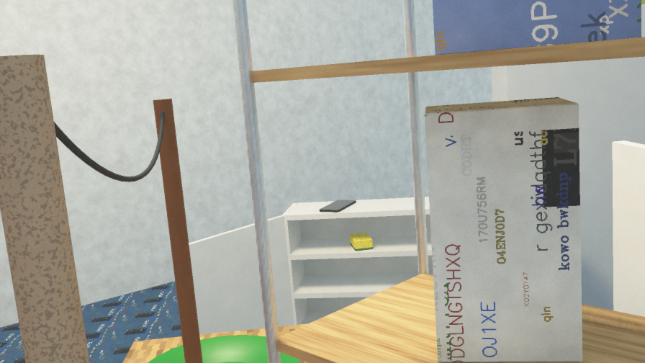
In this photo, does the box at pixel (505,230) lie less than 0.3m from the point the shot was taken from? Nope.
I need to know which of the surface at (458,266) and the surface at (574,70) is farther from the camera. surface at (574,70)
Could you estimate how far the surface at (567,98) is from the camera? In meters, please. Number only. 2.38
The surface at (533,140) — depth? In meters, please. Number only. 0.40
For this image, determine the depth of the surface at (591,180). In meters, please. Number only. 2.44
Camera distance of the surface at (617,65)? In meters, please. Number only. 2.38
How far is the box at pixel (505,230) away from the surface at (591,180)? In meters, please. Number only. 2.21
